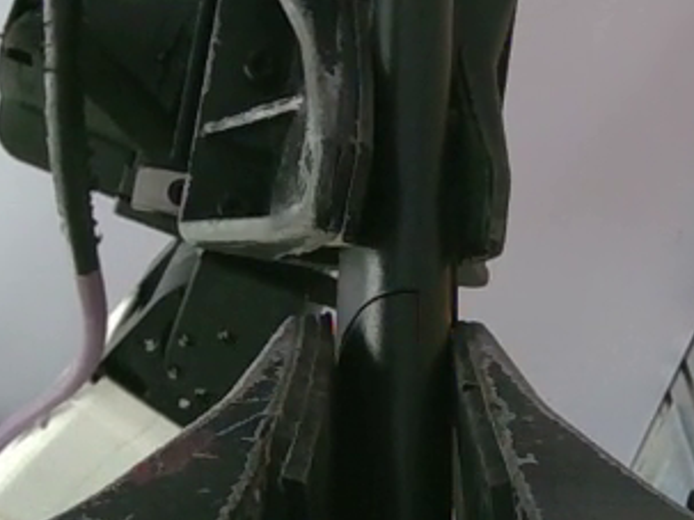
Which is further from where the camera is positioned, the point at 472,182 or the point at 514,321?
the point at 514,321

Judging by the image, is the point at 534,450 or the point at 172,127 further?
the point at 172,127

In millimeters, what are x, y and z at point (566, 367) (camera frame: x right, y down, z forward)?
(165, 80, 734)

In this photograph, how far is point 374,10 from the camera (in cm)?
15.9

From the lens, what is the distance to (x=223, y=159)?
0.675ft

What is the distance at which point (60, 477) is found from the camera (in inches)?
14.73

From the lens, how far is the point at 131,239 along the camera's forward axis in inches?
28.08

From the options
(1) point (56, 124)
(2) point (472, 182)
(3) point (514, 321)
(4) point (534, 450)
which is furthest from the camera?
(3) point (514, 321)

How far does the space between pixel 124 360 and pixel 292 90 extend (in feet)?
0.53

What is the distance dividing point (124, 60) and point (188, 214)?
0.10 meters

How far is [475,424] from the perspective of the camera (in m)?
0.10

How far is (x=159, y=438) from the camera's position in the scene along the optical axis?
1.141ft

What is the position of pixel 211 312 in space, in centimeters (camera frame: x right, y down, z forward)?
(-4.1, 1.6, 31.4)

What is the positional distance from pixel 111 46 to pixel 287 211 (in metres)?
0.15

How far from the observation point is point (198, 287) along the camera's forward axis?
12.26 inches

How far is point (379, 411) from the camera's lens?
128 mm

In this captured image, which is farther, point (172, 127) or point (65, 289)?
point (65, 289)

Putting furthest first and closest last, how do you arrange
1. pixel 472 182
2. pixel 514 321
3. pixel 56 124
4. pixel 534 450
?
pixel 514 321 > pixel 56 124 > pixel 472 182 > pixel 534 450

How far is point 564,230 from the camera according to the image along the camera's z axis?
2.234ft

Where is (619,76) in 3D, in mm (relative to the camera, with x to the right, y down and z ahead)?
(177, -119, 624)

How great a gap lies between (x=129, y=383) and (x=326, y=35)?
0.21 meters

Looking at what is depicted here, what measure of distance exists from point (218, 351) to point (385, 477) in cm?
20.4

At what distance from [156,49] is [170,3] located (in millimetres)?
15
